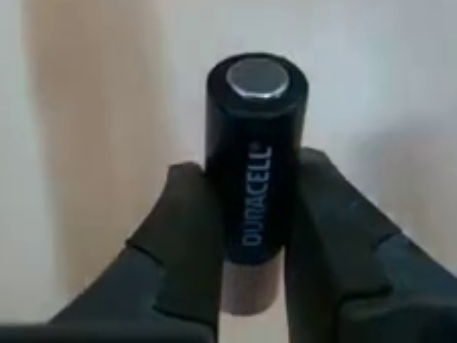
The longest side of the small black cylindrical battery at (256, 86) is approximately 32mm.
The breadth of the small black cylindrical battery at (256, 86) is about 13mm.
